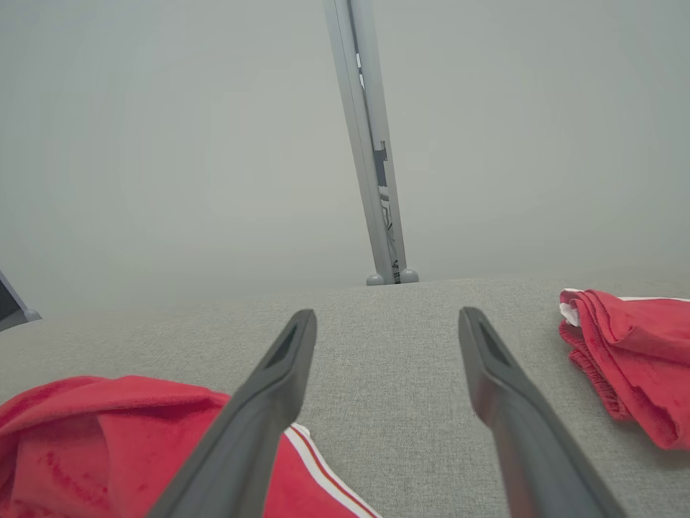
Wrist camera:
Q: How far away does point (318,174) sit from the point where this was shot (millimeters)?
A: 703 millimeters
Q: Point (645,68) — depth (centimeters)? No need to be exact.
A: 52 centimeters
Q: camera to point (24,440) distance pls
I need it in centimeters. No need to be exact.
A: 22 centimeters
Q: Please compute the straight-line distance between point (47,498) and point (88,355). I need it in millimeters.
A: 259 millimeters
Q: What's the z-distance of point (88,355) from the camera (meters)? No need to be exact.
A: 0.43 meters
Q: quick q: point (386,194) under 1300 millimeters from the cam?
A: Yes
